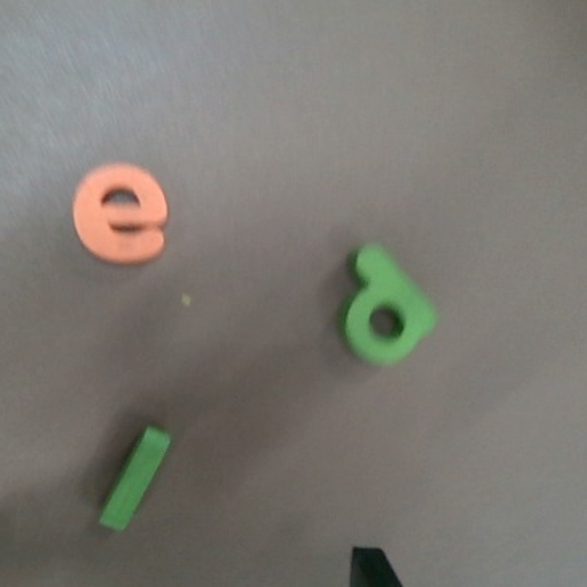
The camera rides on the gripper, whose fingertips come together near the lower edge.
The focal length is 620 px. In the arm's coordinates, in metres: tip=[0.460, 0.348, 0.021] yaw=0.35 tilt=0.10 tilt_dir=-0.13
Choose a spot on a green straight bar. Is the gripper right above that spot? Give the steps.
Green straight bar: pixel (132, 476)
Spot straight below the gripper: (168, 510)
Offset right in the picture ≈ -0.011 m
Offset up in the picture ≈ 0.015 m
Picture right, in the arm's axes = (cos(yaw), sin(yaw)) = (cos(0.35), sin(0.35)) = (0.939, 0.343)
Picture up, in the arm's axes = (-sin(yaw), cos(yaw)) = (-0.343, 0.939)
Move = offset right × picture right + offset up × picture up = -0.011 × (0.939, 0.343) + 0.015 × (-0.343, 0.939) = (-0.015, 0.010) m
New position = tip + move = (0.460, 0.348) + (-0.015, 0.010) = (0.445, 0.358) m
Length of the move = √((-0.015)² + 0.010²) = 0.018 m
Lined up (within 0.02 m)? 0.018 < 0.02, so yes
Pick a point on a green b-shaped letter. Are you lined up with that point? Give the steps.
Green b-shaped letter: pixel (386, 307)
Spot straight below the gripper: (168, 510)
Offset right in the picture ≈ 0.066 m
Offset up in the picture ≈ 0.061 m
Picture right, in the arm's axes = (cos(yaw), sin(yaw)) = (cos(0.35), sin(0.35)) = (0.939, 0.343)
Picture up, in the arm's axes = (-sin(yaw), cos(yaw)) = (-0.343, 0.939)
Move = offset right × picture right + offset up × picture up = 0.066 × (0.939, 0.343) + 0.061 × (-0.343, 0.939) = (0.041, 0.080) m
New position = tip + move = (0.460, 0.348) + (0.041, 0.080) = (0.501, 0.428) m
Length of the move = √(0.041² + 0.080²) = 0.090 m
Lined up (within 0.02 m)? 0.090 ≥ 0.02, so no
